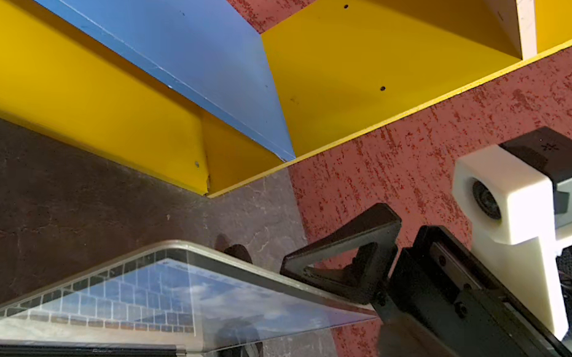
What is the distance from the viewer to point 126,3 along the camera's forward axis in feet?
1.004

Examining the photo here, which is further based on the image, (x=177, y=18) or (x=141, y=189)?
(x=141, y=189)

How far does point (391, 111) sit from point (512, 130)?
456 millimetres

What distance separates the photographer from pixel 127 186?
45.8 centimetres

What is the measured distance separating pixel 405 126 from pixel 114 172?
68.3 cm

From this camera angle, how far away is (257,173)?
23.11 inches

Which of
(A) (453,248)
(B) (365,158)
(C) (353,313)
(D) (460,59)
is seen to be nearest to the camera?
(A) (453,248)

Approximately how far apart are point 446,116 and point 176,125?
588 millimetres

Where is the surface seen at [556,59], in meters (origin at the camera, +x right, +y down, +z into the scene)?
(0.475, -0.213, 0.877)

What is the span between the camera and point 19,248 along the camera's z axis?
0.312 meters

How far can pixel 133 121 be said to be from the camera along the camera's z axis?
48.7 centimetres

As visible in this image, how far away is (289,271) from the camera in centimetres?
27.6

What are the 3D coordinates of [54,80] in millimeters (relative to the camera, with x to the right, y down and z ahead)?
(-239, -93, 381)

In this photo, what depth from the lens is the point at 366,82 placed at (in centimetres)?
54.4

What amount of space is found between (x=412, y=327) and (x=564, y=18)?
18.72 inches

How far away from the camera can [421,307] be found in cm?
29.3

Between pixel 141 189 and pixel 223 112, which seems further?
pixel 141 189

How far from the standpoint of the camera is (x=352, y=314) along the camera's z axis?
0.318 metres

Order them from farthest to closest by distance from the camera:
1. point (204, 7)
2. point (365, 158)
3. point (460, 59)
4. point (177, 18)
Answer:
point (365, 158)
point (460, 59)
point (204, 7)
point (177, 18)

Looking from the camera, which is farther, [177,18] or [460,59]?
[460,59]

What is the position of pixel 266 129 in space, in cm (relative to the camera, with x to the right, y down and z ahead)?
(-2.6, -5.6, 50.6)

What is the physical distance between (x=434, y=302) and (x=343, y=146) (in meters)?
0.740

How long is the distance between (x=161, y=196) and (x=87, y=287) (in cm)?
33.6
